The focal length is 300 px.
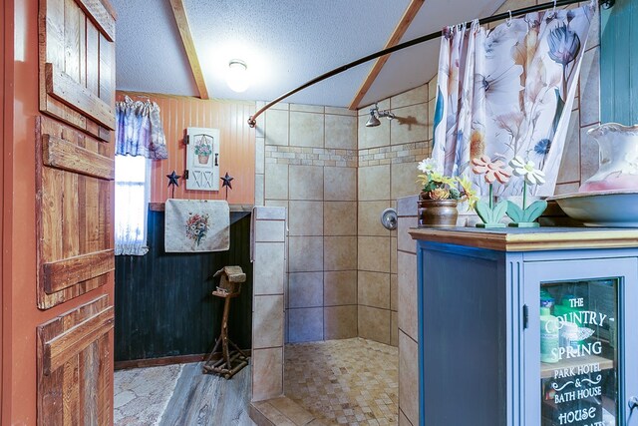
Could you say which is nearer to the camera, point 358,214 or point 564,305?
point 564,305

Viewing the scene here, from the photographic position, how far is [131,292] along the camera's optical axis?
230cm

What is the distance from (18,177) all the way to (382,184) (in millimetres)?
2321

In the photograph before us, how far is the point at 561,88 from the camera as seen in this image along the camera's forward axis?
3.50 ft

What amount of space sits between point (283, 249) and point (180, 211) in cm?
104

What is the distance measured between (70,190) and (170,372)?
6.05 feet

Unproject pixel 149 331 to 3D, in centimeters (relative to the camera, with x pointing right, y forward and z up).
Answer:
(-132, 232, -92)

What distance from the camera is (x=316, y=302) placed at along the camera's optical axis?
2.71 metres

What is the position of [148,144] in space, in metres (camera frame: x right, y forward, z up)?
(-1.33, 2.33, 0.54)

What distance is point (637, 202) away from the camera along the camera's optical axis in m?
0.72

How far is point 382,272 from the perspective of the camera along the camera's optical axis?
264 centimetres

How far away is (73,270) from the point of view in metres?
0.90

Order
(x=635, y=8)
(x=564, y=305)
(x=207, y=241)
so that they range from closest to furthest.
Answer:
(x=564, y=305) < (x=635, y=8) < (x=207, y=241)

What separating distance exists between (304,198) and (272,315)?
1188 millimetres

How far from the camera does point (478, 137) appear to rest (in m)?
1.15

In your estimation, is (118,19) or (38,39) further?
(118,19)

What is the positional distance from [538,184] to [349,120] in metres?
2.10

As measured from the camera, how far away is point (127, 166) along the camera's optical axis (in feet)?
7.59

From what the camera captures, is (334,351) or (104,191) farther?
(334,351)

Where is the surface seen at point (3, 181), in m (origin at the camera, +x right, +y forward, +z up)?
(-0.74, 0.70, 0.07)

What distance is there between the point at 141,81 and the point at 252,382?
7.39ft

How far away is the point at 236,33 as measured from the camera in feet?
5.73

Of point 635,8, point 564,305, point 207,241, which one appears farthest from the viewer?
point 207,241
